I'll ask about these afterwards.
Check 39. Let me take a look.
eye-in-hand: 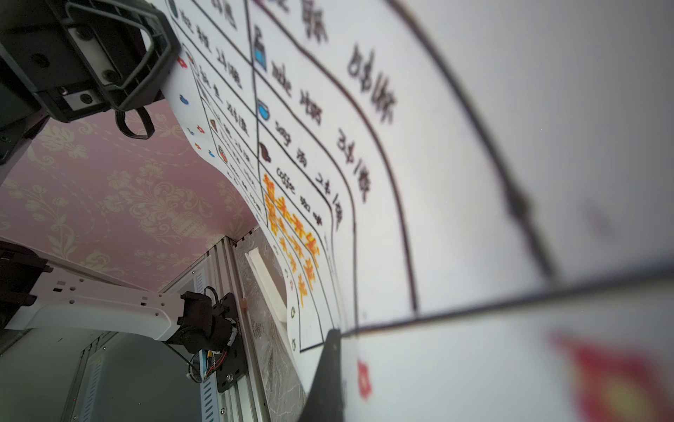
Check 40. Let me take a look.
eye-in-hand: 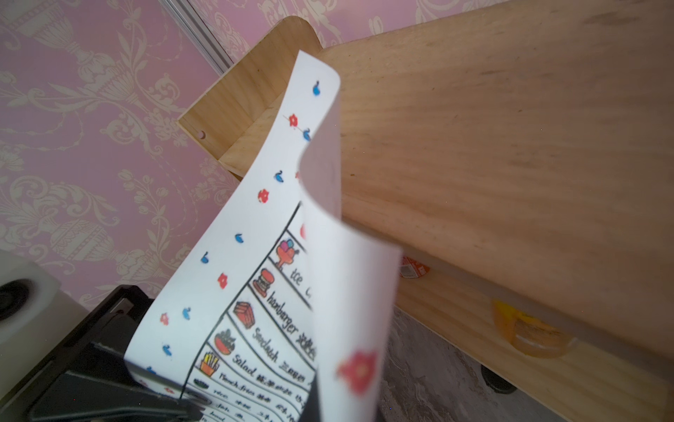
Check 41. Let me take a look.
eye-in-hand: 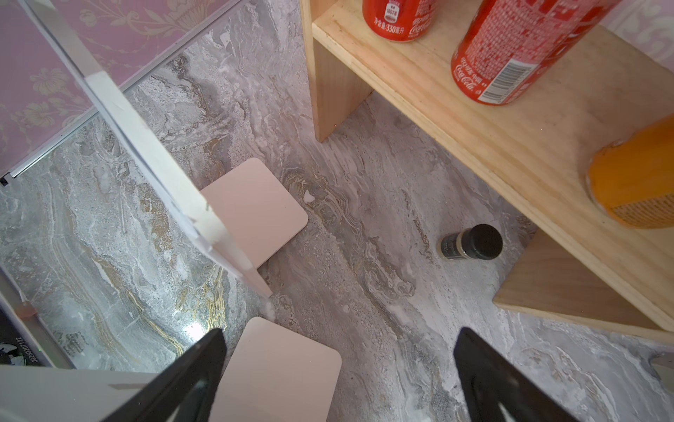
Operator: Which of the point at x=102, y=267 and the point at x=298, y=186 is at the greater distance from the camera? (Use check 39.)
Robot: the point at x=102, y=267
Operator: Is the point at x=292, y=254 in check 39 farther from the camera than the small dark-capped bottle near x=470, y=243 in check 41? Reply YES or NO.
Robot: NO
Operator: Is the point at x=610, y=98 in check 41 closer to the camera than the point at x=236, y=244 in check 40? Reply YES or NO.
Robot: NO
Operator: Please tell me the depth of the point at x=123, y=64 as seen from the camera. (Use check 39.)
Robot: about 15.0 centimetres
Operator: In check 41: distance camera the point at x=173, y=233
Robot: about 38.0 centimetres
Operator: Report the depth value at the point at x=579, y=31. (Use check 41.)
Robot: about 13.6 centimetres
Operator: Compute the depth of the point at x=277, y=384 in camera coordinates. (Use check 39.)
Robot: about 45.2 centimetres
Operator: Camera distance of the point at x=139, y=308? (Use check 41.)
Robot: about 35.3 centimetres
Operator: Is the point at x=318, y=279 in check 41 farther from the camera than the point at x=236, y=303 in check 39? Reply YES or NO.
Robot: NO
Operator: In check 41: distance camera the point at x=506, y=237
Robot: about 39.9 centimetres
